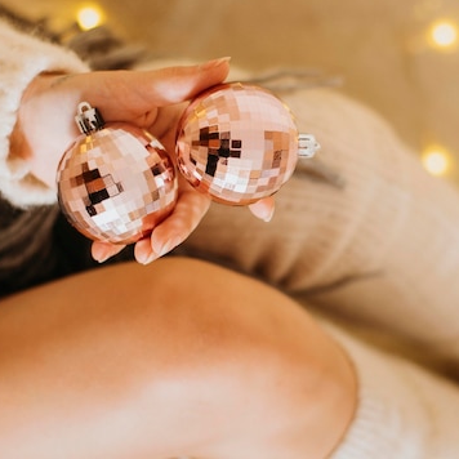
How far off is the rose gold bauble at <115, 181> from whoever took this picture?
~51.5 cm
For a two-finger grasp, how wide is the disco ball ornament at <239, 143>?
~6.0 cm
Check whether the rose gold bauble at <115, 181> measures more than 3 cm from side to side. Return a boolean.
True
From where this photo was taken, how far away is the disco ball ornament at <239, 143>?
~51.7 cm
